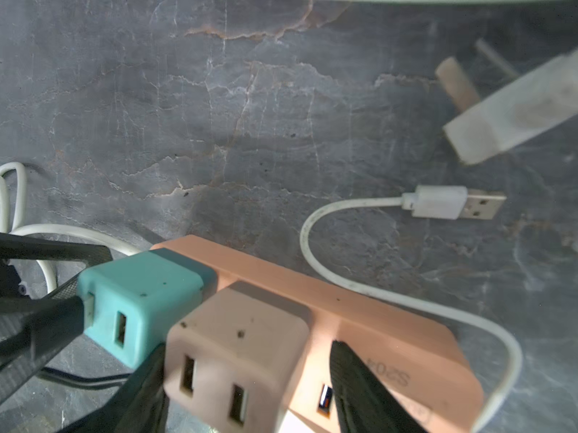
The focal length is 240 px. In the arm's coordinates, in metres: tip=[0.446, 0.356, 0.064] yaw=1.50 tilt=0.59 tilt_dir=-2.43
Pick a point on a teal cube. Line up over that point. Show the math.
Teal cube: pixel (143, 300)
Going straight down, the gripper lands at: (255, 353)
Gap right in the picture ≈ -0.036 m
Gap up in the picture ≈ 0.022 m
Picture right, in the arm's axes = (cos(yaw), sin(yaw)) = (cos(1.50), sin(1.50)) = (0.071, 0.997)
Picture up, in the arm's axes = (-sin(yaw), cos(yaw)) = (-0.997, 0.071)
Move = gap right · picture right + gap up · picture up = -0.036 · (0.071, 0.997) + 0.022 · (-0.997, 0.071) = (-0.024, -0.034) m
Target = tip + move = (0.446, 0.356) + (-0.024, -0.034) = (0.422, 0.322) m
Distance to move = √((-0.024)² + (-0.034)²) = 0.042 m
Lined up already (within 0.02 m)? 0.042 ≥ 0.02, so no
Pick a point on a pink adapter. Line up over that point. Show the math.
Pink adapter: pixel (240, 337)
Going straight down, the gripper lands at: (255, 353)
Gap right in the picture ≈ 0.003 m
Gap up in the picture ≈ 0.015 m
Picture right, in the arm's axes = (cos(yaw), sin(yaw)) = (cos(1.50), sin(1.50)) = (0.071, 0.997)
Picture up, in the arm's axes = (-sin(yaw), cos(yaw)) = (-0.997, 0.071)
Move = gap right · picture right + gap up · picture up = 0.003 · (0.071, 0.997) + 0.015 · (-0.997, 0.071) = (-0.015, 0.004) m
Target = tip + move = (0.446, 0.356) + (-0.015, 0.004) = (0.431, 0.360) m
Distance to move = √((-0.015)² + 0.004²) = 0.016 m
Lined up already (within 0.02 m)? 0.016 < 0.02, so yes
